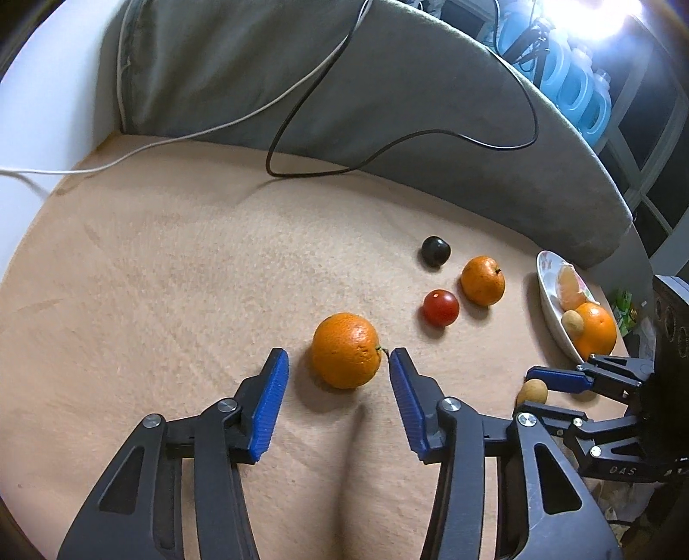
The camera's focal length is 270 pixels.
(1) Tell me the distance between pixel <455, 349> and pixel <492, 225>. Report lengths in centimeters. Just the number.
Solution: 22.6
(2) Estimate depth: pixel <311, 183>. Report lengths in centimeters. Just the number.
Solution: 22.2
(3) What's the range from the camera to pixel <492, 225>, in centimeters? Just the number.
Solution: 30.7
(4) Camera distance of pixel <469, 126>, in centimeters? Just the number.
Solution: 21.5
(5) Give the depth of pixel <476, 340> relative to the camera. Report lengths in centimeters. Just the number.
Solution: 17.8
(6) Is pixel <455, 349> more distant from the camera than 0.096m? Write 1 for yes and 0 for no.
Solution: 1
